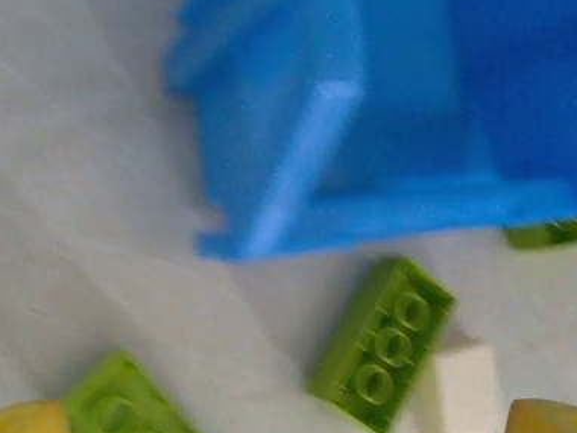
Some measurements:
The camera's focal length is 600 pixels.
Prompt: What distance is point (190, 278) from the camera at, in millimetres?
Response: 215 mm

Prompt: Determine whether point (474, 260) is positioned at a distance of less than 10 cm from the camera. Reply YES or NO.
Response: NO

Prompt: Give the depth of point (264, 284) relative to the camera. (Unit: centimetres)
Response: 22.8 cm

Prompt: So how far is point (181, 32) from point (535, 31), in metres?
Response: 0.141 m

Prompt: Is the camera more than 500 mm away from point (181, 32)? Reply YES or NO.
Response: NO

